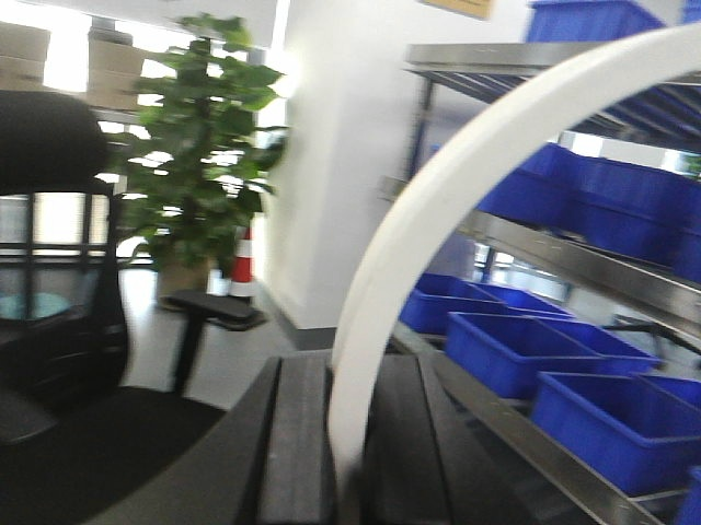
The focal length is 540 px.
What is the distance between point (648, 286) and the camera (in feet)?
4.170

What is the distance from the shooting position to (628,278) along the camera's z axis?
1316 mm

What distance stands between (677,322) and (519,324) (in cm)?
84.7

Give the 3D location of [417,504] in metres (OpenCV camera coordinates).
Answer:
(0.010, 0.034, 0.071)

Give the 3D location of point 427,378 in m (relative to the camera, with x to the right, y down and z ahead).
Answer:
(0.016, 0.026, 0.099)

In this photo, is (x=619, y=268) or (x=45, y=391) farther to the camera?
(x=619, y=268)

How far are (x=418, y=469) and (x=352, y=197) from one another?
2283mm

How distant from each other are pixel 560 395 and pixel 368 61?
1.424m

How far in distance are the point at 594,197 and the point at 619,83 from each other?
199.1 centimetres

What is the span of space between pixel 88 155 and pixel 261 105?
155.9 cm

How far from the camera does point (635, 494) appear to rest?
1.357 metres

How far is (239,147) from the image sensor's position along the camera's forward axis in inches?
98.98

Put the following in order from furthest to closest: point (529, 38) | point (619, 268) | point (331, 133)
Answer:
1. point (331, 133)
2. point (529, 38)
3. point (619, 268)

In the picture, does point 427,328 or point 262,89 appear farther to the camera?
point 262,89

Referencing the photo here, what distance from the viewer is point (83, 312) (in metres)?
1.259

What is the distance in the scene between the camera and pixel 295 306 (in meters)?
2.560

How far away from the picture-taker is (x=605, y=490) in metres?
1.380

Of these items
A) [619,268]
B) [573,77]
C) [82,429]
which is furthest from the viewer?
[619,268]

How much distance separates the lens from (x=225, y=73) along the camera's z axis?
2.519 m

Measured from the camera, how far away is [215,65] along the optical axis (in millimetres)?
2485

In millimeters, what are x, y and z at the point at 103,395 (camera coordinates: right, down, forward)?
(-556, 372, 1299)

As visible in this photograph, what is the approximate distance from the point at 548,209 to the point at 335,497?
1.970 m
